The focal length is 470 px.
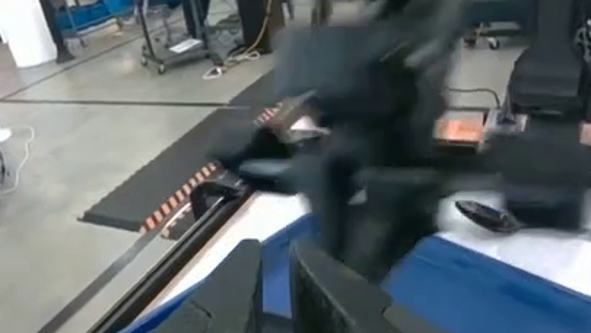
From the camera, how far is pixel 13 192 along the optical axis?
2800 mm

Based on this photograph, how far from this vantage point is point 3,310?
1832mm

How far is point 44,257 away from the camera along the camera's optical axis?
2.140 metres

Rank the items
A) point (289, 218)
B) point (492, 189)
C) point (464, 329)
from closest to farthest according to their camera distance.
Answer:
point (492, 189), point (464, 329), point (289, 218)

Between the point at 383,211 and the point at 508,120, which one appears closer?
the point at 383,211

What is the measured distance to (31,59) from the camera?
5.430 m

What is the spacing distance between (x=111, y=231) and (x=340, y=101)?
2282 millimetres

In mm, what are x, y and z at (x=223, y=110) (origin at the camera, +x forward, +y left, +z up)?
(3499, 543, 418)

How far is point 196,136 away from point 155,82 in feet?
5.067

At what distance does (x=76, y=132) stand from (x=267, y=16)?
2.154 metres

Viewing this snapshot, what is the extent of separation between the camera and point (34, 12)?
5.254 metres

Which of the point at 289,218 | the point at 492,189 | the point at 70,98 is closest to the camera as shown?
the point at 492,189

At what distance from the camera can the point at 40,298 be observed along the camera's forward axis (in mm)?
1872

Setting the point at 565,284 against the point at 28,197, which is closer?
the point at 565,284

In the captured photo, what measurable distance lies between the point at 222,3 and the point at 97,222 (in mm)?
3859

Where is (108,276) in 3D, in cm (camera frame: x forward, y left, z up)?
(195.6, 81.3, -48.0)

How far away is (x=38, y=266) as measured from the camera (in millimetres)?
2075

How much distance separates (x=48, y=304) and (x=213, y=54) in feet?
10.329

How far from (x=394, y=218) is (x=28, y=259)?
238.7cm

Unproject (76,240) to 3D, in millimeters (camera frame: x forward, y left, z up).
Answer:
(2232, 1096, -369)

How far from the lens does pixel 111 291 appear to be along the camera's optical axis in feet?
6.121

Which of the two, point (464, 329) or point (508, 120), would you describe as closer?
point (464, 329)

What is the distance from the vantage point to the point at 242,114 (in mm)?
3340
